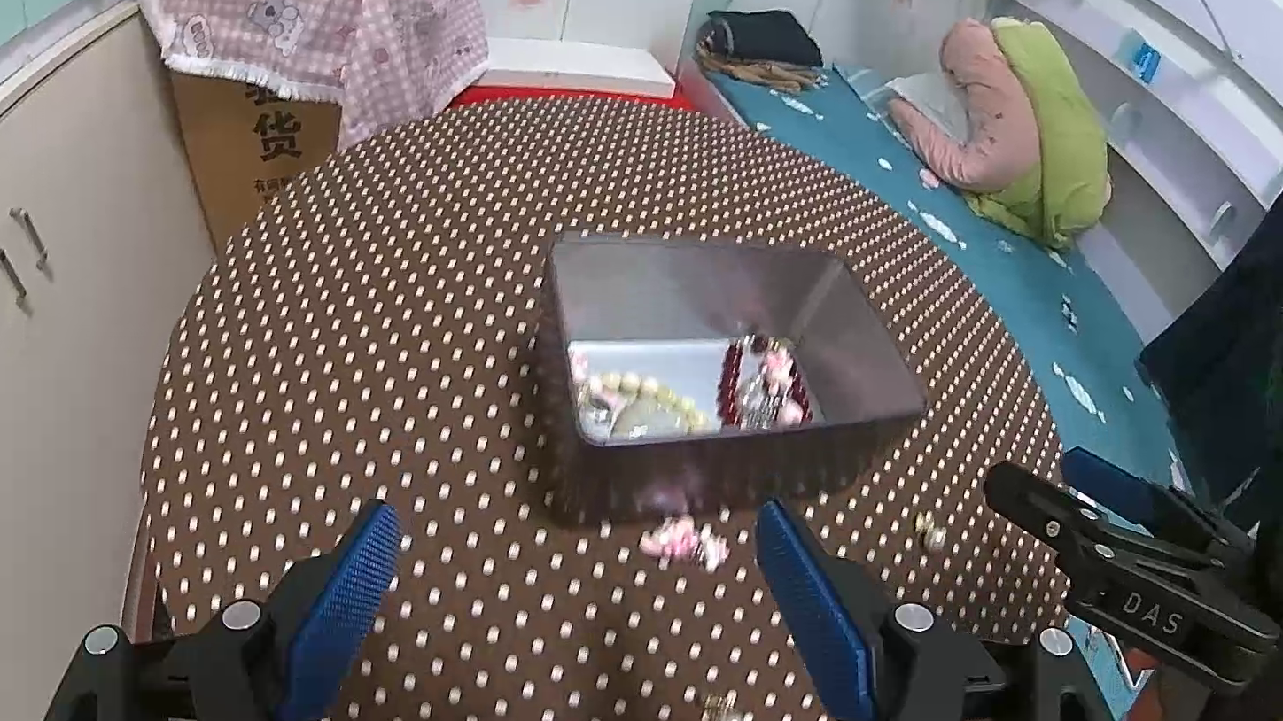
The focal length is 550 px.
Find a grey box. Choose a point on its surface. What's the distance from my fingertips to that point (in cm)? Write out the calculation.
Where the fingertips would meet: at (581, 505), depth ≈ 13.1 cm
Grey box: at (611, 290), depth ≈ 24.3 cm
Forward = object depth - fingertip depth = 24.3 - 13.1 = 11.2 cm
Right of the fingertips ≈ 1.3 cm
Down from the fingertips ≈ -6.7 cm
Straight-line distance = √(forward² + right² + down²) = √(11.2² + 1.3² + (-6.7)²) = 13.1 cm
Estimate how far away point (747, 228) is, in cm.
36.3
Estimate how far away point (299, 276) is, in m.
0.278
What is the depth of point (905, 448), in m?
0.260
